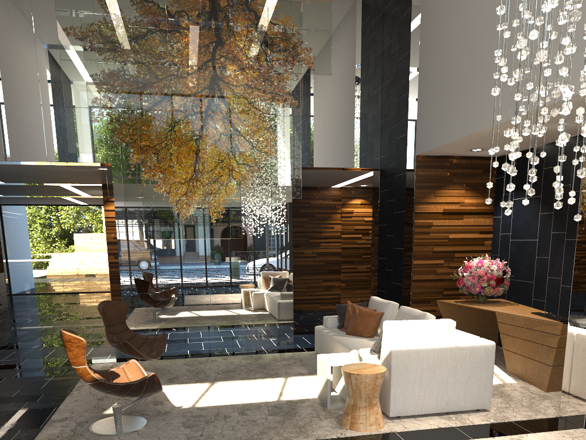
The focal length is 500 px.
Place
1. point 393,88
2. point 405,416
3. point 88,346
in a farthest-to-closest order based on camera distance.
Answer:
point 393,88 → point 88,346 → point 405,416

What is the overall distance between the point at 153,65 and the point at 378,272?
15.3 ft

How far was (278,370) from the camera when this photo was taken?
600cm

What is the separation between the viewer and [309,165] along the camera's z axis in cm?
859

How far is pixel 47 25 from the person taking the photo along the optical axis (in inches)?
310

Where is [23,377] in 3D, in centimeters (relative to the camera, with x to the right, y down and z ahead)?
(-332, 189, 582)

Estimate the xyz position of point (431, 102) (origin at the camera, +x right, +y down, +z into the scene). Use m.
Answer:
(1.84, -1.51, 7.14)

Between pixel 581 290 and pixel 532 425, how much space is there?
124cm

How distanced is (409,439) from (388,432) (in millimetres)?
202

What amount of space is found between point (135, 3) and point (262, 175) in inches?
104

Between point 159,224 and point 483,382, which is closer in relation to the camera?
point 483,382

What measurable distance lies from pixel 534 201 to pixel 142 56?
5538mm

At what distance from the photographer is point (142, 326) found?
791 centimetres

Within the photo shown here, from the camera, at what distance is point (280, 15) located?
301 inches

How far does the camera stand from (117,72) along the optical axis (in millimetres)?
7150

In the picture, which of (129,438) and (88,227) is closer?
(129,438)

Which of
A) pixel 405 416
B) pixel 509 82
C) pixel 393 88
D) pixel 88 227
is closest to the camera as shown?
pixel 509 82

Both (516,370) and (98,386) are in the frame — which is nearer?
(98,386)

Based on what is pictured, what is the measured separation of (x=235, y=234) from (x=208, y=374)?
2.24 meters

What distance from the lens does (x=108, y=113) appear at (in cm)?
710

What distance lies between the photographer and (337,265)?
1167 cm

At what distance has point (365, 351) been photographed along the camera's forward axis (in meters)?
5.26

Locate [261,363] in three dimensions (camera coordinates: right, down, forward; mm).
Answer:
(-420, 1877, 6393)
